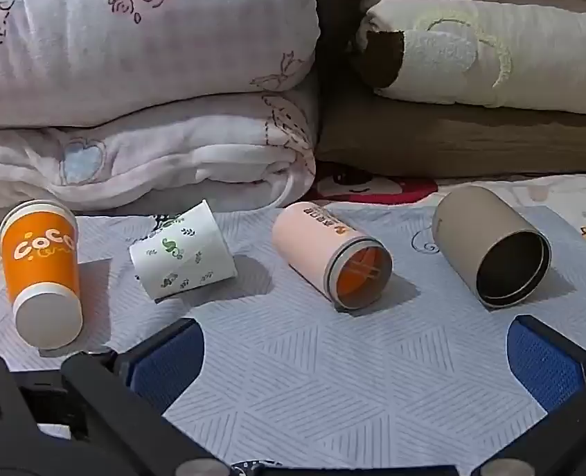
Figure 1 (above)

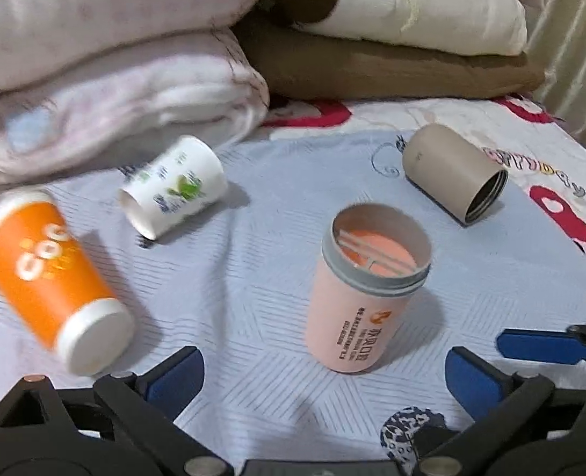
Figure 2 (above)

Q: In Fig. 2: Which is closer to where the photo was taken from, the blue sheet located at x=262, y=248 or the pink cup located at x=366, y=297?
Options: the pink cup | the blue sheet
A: the pink cup
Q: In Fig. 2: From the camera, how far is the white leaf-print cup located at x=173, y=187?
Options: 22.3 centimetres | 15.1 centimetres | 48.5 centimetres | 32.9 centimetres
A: 32.9 centimetres
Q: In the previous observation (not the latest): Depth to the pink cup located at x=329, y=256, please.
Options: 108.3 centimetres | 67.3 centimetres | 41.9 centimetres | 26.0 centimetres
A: 41.9 centimetres
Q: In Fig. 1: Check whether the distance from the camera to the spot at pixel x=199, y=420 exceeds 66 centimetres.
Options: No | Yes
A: No
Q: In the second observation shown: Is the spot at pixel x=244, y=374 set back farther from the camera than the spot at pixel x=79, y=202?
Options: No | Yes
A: No
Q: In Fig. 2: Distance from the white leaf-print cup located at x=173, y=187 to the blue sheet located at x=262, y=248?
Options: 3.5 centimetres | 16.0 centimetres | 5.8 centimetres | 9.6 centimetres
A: 9.6 centimetres
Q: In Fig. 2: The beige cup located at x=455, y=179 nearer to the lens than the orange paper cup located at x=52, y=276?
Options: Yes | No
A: No
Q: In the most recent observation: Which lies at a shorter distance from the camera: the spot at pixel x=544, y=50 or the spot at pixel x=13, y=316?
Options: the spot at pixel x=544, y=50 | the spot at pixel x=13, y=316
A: the spot at pixel x=13, y=316
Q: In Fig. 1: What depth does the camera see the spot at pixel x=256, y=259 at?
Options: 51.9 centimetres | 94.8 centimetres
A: 51.9 centimetres
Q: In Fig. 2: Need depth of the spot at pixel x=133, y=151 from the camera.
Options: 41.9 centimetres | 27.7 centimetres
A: 41.9 centimetres
